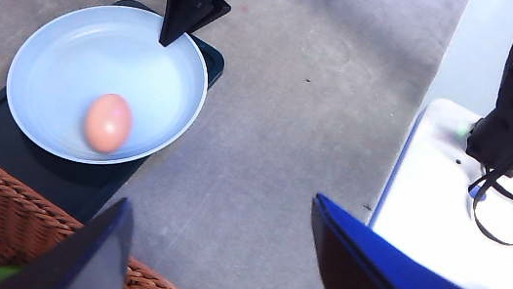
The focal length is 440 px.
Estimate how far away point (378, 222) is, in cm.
44.9
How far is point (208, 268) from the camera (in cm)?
40.0
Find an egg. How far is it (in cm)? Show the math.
Position in the image: (109, 115)
Edge pixels: (85, 123), (131, 123)
Size in the image = 131 - 85 = 46 px
Physical size ≈ 4.4 cm
Depth = focal length · physical size / size in the image = 440 · 4.4 / 46 = 42.1 cm
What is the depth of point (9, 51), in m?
0.50
